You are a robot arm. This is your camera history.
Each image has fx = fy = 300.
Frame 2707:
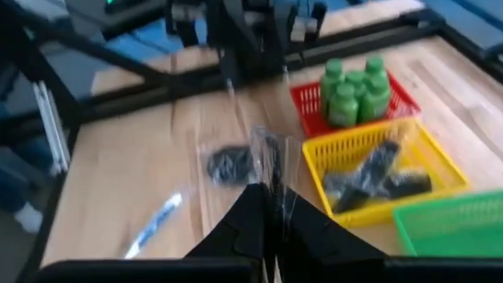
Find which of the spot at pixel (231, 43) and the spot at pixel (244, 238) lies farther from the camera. The spot at pixel (231, 43)
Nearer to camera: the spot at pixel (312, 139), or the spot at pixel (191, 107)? The spot at pixel (312, 139)
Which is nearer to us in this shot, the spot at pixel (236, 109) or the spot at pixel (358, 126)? The spot at pixel (358, 126)
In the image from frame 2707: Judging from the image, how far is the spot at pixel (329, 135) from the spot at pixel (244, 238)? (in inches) 13.5 inches
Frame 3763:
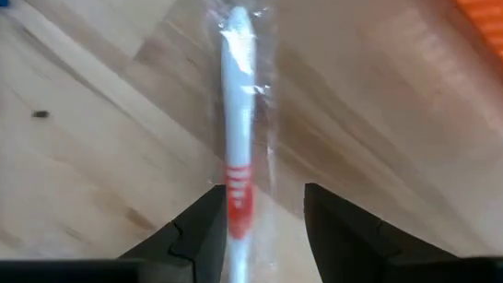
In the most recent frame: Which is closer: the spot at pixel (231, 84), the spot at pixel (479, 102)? The spot at pixel (231, 84)
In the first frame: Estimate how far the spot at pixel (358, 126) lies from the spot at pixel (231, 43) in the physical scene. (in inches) 7.9 inches
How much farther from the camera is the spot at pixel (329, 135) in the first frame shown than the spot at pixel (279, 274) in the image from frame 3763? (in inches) 9.5 inches
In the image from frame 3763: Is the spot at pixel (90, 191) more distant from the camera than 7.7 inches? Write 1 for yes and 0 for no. 0
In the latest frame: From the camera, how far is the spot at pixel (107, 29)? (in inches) 4.7 inches
